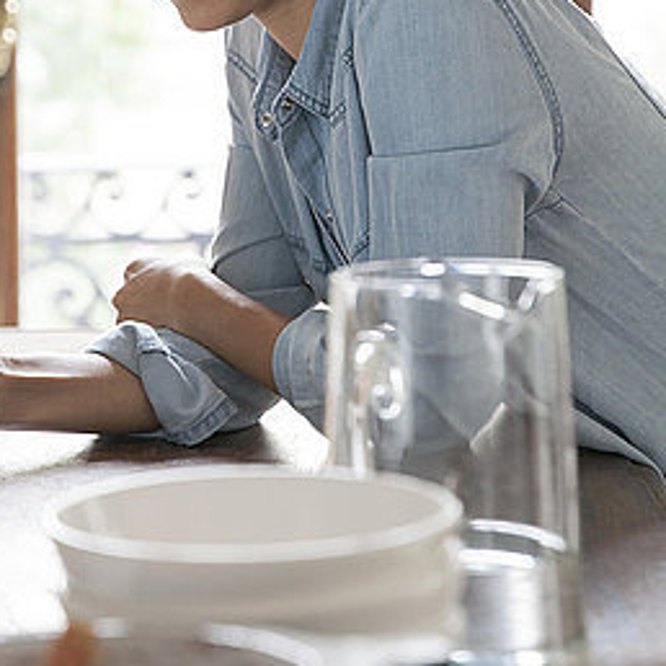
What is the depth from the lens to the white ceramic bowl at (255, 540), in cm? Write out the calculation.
Opposite edges: (51, 540), (458, 558)
Physical span parallel to the image plane: about 13.8 cm
Span in pixels = sqrt((458 - 51)^2 + (558 - 540)^2) = 407 px
Focal length: about 1920 px
Distance from the camera = focal length * physical span / span in pixels = 1920 * 13.8 / 407 = 65.1 cm
